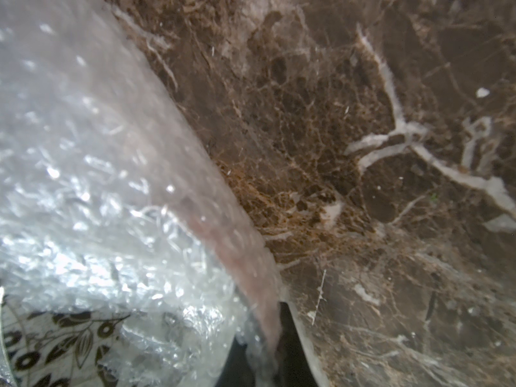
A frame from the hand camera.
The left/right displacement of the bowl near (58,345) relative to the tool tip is 10.8 cm left.
